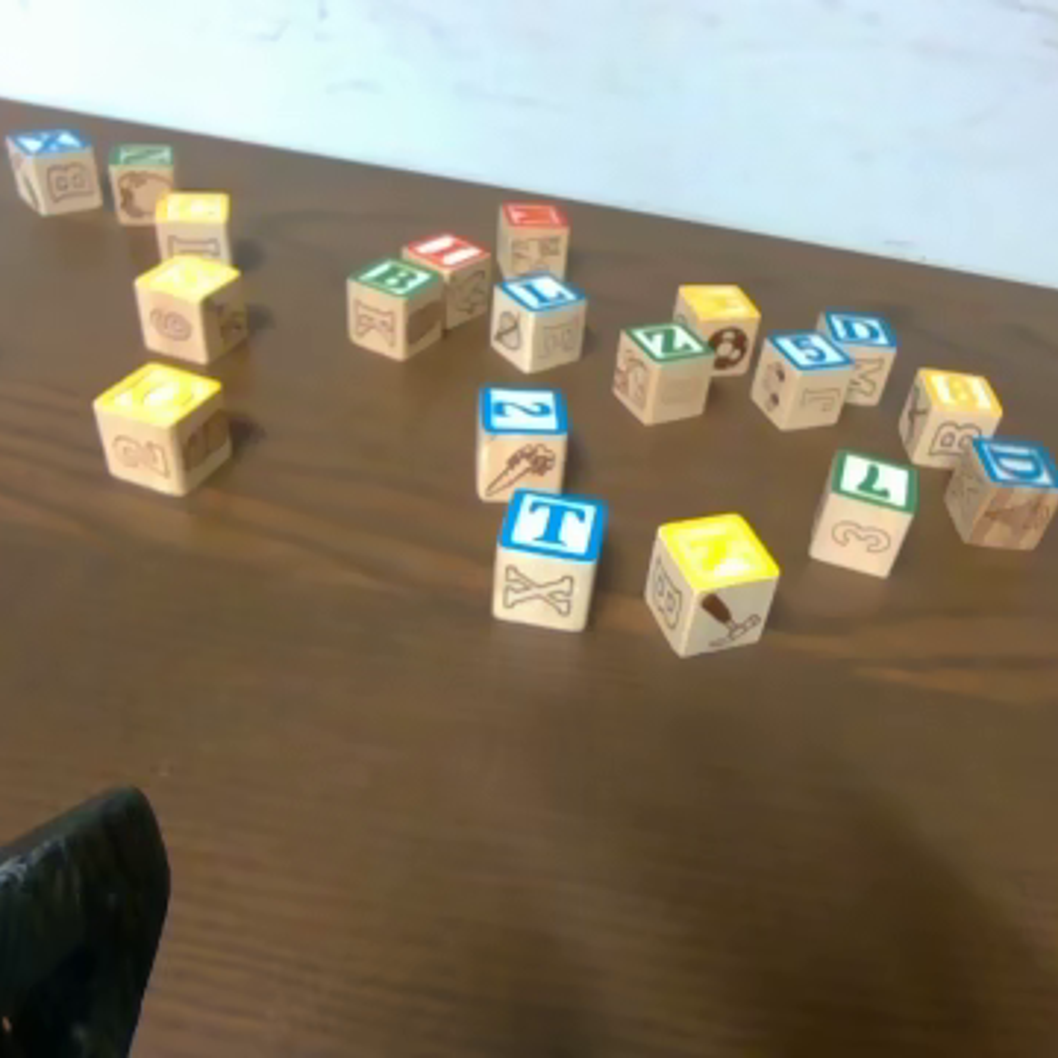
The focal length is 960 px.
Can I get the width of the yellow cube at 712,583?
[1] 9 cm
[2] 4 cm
[2]
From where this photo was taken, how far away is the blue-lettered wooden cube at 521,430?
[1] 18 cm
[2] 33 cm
[2]
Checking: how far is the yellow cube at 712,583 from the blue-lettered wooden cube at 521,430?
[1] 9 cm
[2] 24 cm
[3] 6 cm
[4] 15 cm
[1]
